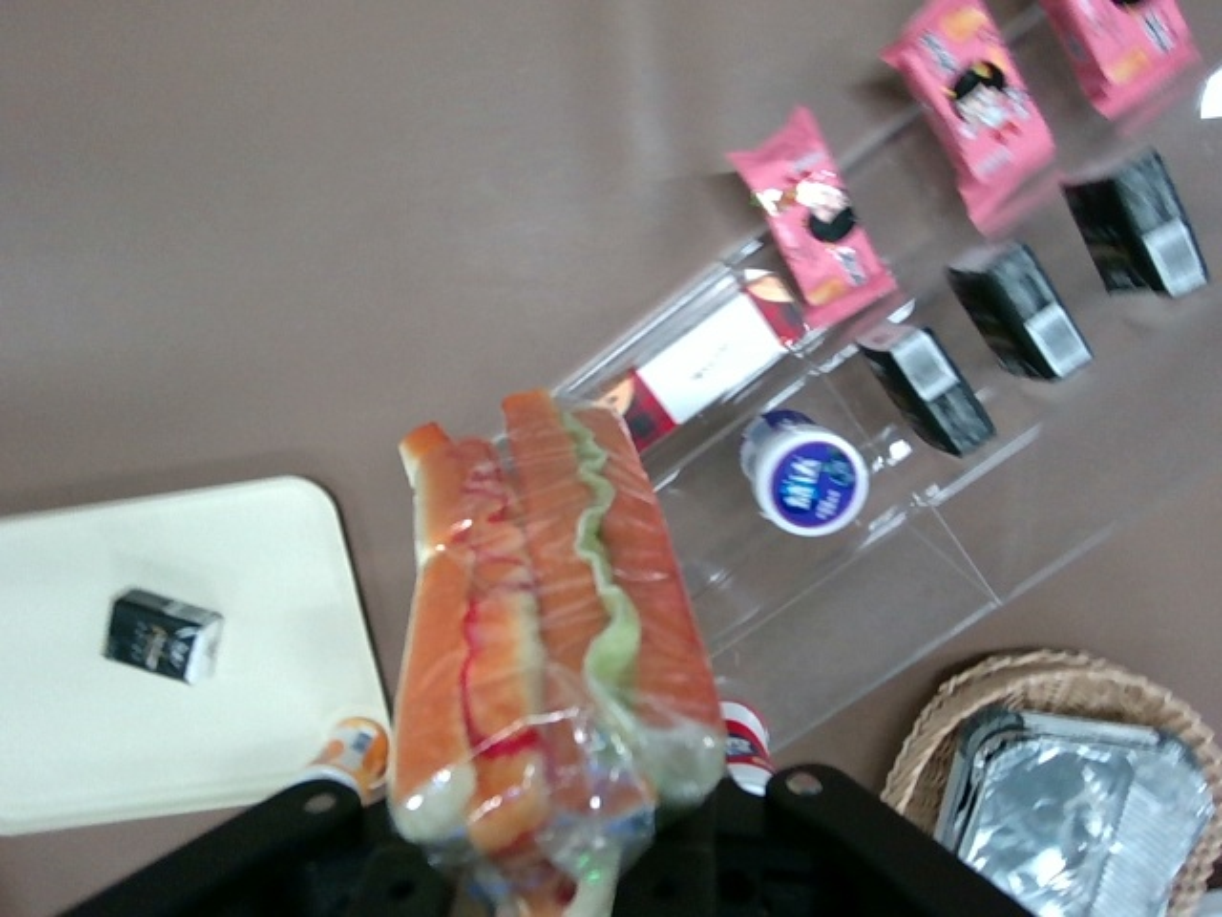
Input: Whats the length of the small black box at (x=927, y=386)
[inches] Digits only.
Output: 3.2
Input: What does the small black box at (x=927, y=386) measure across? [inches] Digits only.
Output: 1.5
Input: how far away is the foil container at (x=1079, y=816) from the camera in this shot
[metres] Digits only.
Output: 0.539
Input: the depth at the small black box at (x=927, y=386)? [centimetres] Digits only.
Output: 38.5
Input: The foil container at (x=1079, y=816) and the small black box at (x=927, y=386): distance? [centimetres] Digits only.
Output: 38.4
